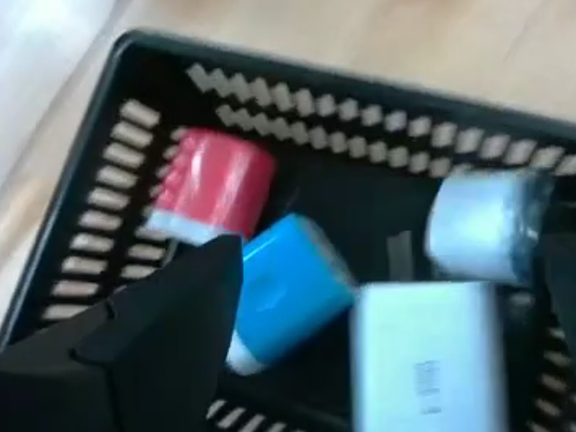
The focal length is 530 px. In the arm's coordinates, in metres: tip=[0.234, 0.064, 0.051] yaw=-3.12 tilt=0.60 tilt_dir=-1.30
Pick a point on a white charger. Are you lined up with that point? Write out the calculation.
White charger: pixel (429, 369)
Where the gripper would land, going straight down: (417, 267)
Gap right in the image ≈ 0.004 m
Gap up in the image ≈ -0.027 m
Image right, in the arm's axes = (cos(yaw), sin(yaw)) = (cos(-3.12), sin(-3.12)) = (-1.000, -0.022)
Image up, in the arm's axes = (-sin(yaw), cos(yaw)) = (0.022, -1.000)
Move = gap right · image right + gap up · image up = 0.004 · (-1.000, -0.022) + (-0.027) · (0.022, -1.000) = (-0.005, 0.027) m
Target = tip + move = (0.234, 0.064) + (-0.005, 0.027) = (0.229, 0.091) m
Distance to move = √((-0.005)² + 0.027²) = 0.027 m
Lined up (within 0.02 m)? 0.027 ≥ 0.02, so no
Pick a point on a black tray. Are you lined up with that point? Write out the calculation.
Black tray: pixel (367, 140)
Where the gripper would land, going straight down: (417, 267)
Gap right in the image ≈ -0.013 m
Gap up in the image ≈ 0.038 m
Image right, in the arm's axes = (cos(yaw), sin(yaw)) = (cos(-3.12), sin(-3.12)) = (-1.000, -0.022)
Image up, in the arm's axes = (-sin(yaw), cos(yaw)) = (0.022, -1.000)
Move = gap right · image right + gap up · image up = -0.013 · (-1.000, -0.022) + 0.038 · (0.022, -1.000) = (0.014, -0.038) m
Target = tip + move = (0.234, 0.064) + (0.014, -0.038) = (0.248, 0.026) m
Distance to move = √(0.014² + (-0.038)²) = 0.040 m
Lined up (within 0.02 m)? 0.040 ≥ 0.02, so no
